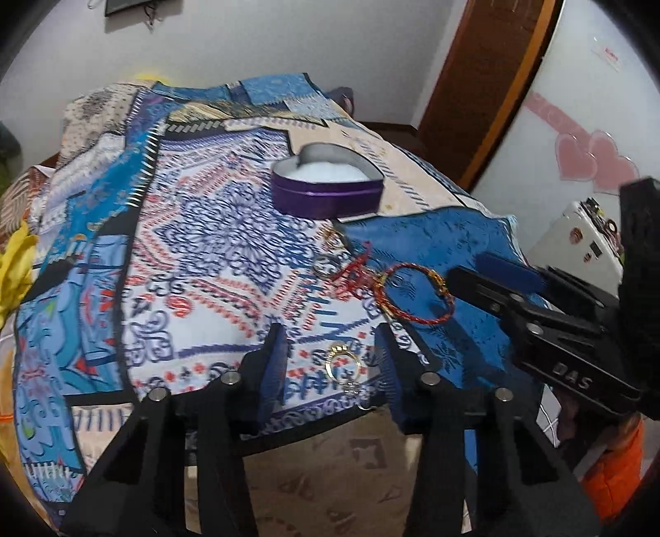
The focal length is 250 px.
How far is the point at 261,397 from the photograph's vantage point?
73 millimetres

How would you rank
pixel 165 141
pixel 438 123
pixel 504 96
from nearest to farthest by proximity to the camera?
1. pixel 165 141
2. pixel 504 96
3. pixel 438 123

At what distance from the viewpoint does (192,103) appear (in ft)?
0.899

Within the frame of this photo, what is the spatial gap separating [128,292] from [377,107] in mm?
2050

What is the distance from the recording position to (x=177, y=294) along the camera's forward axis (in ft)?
0.393

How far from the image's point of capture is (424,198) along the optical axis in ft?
0.845

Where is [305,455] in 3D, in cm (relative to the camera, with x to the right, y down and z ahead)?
(-1.1, 8.3, 8.9)

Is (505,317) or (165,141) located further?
(165,141)

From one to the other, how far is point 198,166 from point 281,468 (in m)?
0.270

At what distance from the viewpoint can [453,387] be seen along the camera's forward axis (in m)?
0.070

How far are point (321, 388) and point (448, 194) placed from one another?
0.854ft

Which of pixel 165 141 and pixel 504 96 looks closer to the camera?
pixel 165 141

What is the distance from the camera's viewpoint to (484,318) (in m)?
0.166

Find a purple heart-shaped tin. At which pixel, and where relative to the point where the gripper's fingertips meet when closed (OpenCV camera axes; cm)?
(328, 186), offset (-0.1, -9.8, 6.2)

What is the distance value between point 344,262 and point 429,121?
7.130 feet

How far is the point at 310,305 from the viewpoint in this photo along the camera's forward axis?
160 millimetres

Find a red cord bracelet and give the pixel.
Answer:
(413, 295)

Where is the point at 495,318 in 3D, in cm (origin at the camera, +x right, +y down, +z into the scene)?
(13.1, 4.1, 16.7)

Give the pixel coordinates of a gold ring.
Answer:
(343, 364)

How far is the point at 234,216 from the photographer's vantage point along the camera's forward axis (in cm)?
19.8
